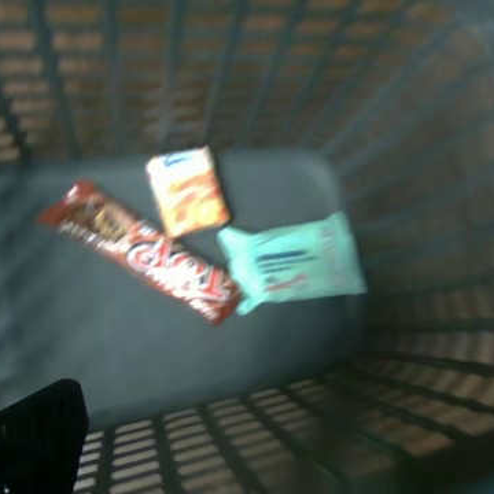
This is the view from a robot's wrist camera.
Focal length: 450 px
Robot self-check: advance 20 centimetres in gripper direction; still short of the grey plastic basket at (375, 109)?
yes
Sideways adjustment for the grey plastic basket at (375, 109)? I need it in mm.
69 millimetres to the right
